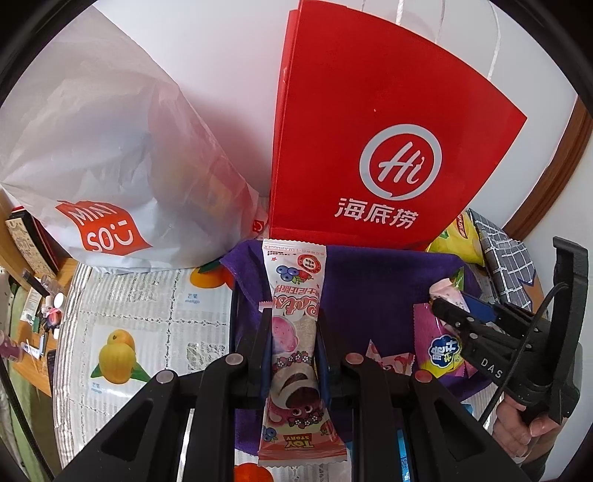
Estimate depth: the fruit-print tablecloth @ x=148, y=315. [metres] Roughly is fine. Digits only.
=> 0.21
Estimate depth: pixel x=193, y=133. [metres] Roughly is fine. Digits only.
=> 0.16
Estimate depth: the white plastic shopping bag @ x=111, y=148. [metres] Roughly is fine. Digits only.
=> 0.09
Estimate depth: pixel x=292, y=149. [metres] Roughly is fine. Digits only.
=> 0.17
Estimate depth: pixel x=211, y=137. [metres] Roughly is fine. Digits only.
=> 0.19
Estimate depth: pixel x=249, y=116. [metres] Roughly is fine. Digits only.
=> 0.24
